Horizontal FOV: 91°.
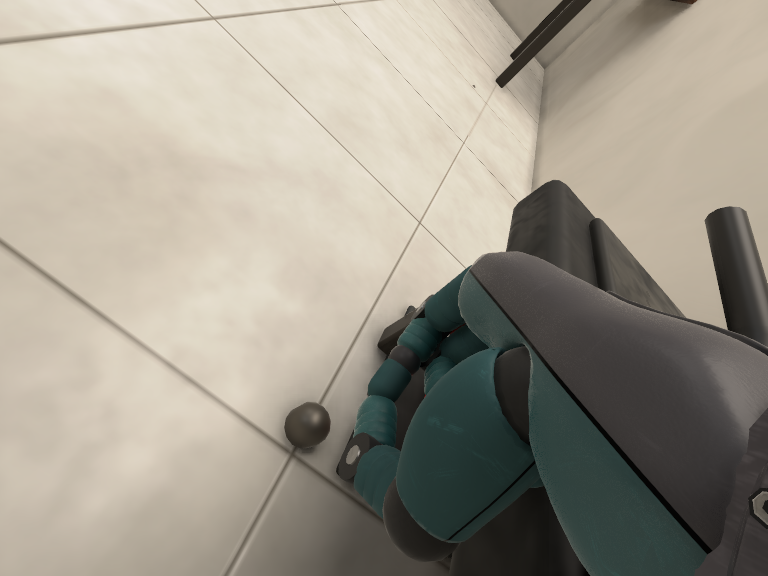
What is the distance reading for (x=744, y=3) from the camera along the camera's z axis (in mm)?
1045

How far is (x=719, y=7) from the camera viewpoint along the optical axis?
1.162 meters

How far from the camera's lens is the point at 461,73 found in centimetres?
145.4

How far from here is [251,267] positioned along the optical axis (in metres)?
0.456

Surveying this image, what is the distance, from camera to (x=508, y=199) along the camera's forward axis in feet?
3.690

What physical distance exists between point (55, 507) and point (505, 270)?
13.66 inches

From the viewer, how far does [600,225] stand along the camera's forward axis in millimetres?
322

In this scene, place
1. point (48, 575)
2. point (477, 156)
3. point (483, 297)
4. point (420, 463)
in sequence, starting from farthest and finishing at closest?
point (477, 156), point (48, 575), point (483, 297), point (420, 463)

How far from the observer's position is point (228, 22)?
2.170ft

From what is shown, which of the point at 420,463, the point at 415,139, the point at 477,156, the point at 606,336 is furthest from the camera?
the point at 477,156

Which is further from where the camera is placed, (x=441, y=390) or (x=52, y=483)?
(x=52, y=483)

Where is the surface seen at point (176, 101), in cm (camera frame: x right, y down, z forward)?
(-27.8, -25.0, 50.4)

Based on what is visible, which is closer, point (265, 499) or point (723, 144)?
point (265, 499)

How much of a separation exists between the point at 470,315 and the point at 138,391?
33.1 centimetres

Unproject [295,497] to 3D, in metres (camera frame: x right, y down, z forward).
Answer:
(-0.086, 0.203, 0.365)

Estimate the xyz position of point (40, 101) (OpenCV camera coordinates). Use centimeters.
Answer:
(-35.7, -19.4, 39.1)

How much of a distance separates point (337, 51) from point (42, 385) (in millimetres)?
870

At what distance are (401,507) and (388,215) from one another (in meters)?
0.625

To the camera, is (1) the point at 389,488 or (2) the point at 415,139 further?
(2) the point at 415,139

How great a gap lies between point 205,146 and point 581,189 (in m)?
0.927

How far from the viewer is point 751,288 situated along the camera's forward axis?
0.690 feet

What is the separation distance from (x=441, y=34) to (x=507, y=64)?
0.807 metres

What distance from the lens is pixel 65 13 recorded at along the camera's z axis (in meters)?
0.460
